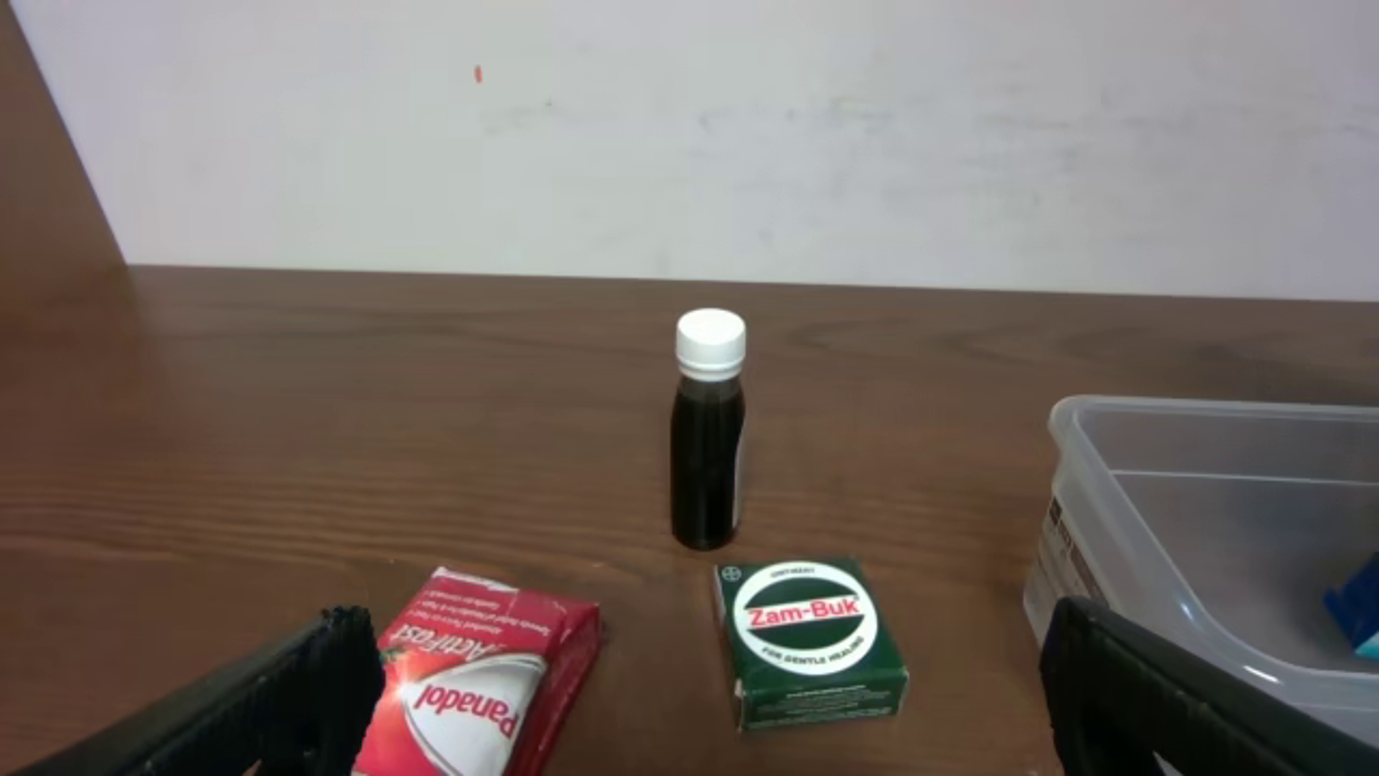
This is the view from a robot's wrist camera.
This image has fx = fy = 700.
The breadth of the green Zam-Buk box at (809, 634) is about 6.4 cm.
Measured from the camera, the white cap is 28.7 cm away.
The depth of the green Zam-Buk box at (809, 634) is 26.9 cm.
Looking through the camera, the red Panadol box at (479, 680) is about 23.8 cm away.
